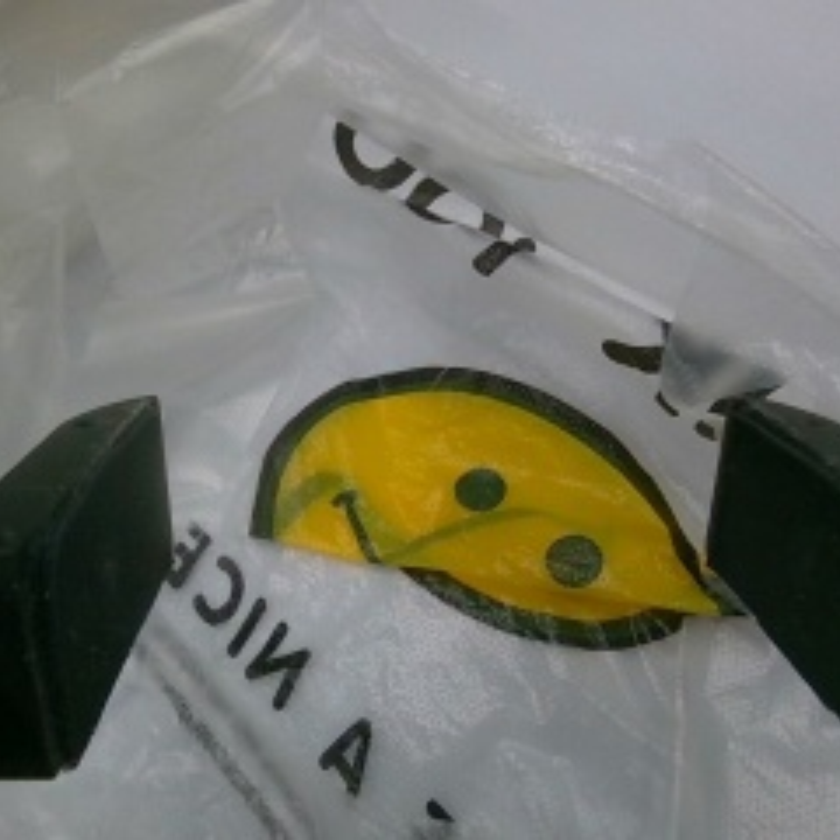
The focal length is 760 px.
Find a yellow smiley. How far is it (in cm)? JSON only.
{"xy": [442, 477], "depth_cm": 18.0}
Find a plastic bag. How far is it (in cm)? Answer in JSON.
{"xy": [260, 225], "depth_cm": 20.4}
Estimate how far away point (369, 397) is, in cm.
19.2
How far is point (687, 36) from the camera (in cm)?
22.4
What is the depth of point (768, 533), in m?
0.09
